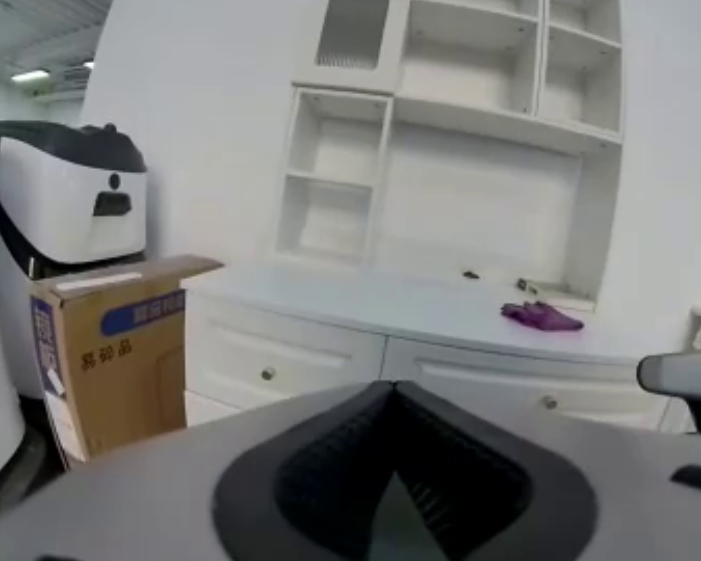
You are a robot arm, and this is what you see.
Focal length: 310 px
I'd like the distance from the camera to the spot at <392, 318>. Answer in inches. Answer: It's roughly 21.4 in from the lens.
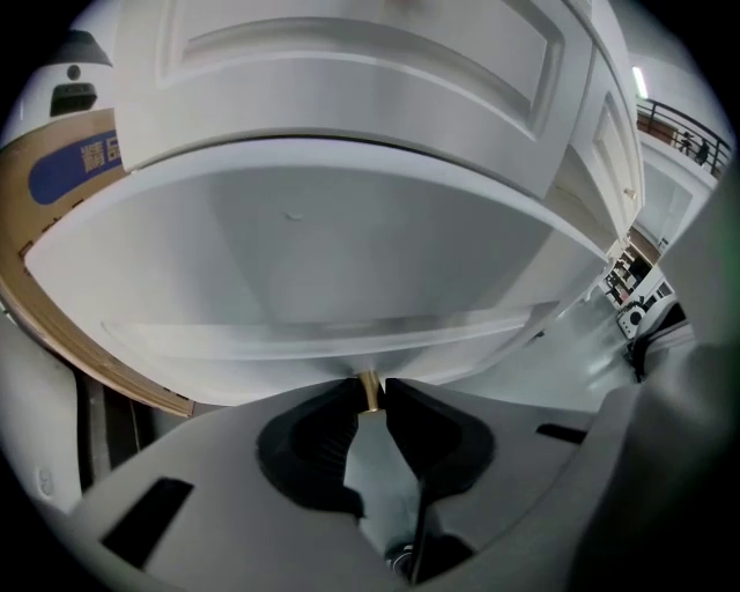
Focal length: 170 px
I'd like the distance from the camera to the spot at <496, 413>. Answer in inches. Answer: It's roughly 2.0 in from the lens.
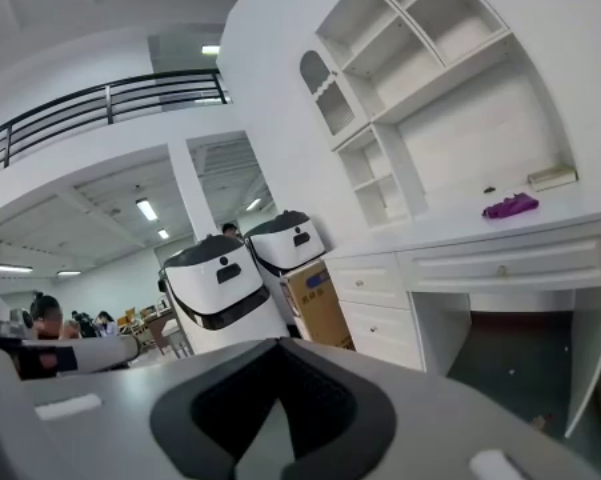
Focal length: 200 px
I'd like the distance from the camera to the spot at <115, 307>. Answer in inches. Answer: It's roughly 172.5 in from the lens.
